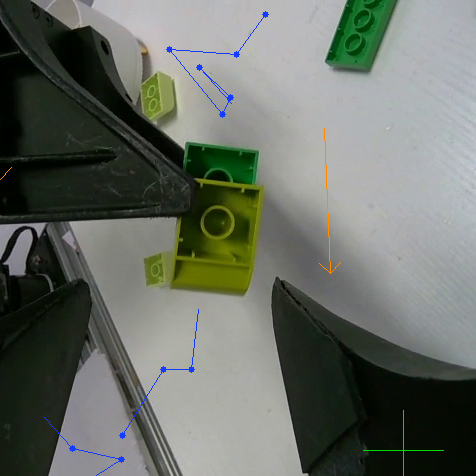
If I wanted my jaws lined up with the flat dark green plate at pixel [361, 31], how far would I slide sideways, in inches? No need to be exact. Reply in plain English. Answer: The TCP must translate sideways to align with the flat dark green plate at pixel [361, 31], by 5 inches right.
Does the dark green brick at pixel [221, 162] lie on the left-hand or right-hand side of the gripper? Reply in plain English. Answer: Aligning the TCP with the dark green brick at pixel [221, 162] requires a shift to the right.
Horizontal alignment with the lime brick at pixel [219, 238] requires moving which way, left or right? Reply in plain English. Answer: In the photo, the lime brick at pixel [219, 238] is found to the right of the gripper.
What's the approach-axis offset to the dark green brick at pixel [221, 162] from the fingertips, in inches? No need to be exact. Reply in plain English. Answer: The approach-axis offset between the TCP and the dark green brick at pixel [221, 162] is 2 inches.
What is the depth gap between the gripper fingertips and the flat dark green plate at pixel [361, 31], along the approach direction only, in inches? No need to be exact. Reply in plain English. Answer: In the pointing direction, the distance still to close between the jaws and the flat dark green plate at pixel [361, 31] is 8 inches.
